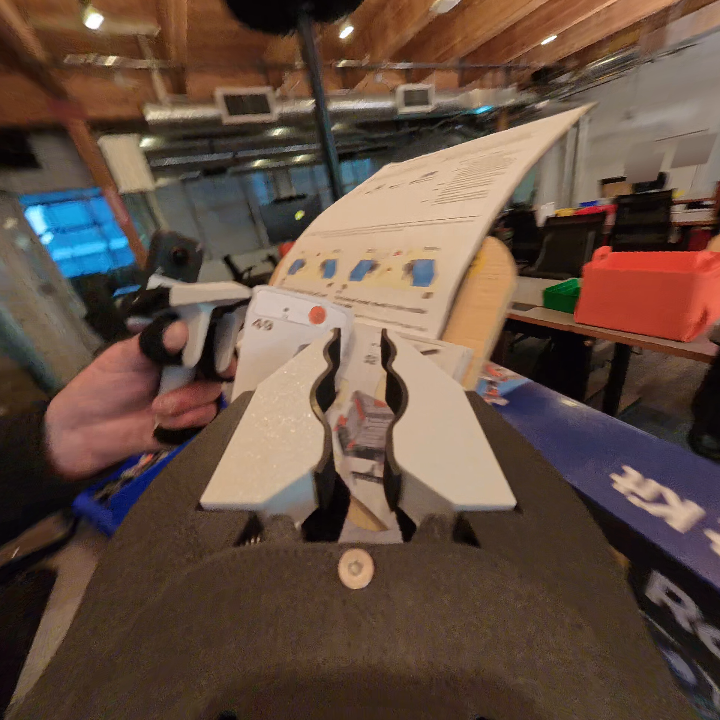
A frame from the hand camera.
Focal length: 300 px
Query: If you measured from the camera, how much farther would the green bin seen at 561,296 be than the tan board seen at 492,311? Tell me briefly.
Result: Looks like 1377 mm.
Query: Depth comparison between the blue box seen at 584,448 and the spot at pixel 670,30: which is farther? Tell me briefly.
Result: I'd go with the spot at pixel 670,30.
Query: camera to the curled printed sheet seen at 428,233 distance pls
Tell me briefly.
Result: Roughly 262 mm from the viewpoint.
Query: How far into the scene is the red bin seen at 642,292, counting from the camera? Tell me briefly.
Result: Roughly 1193 mm.
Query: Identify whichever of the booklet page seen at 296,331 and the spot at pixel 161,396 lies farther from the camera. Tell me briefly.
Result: That would be the spot at pixel 161,396.
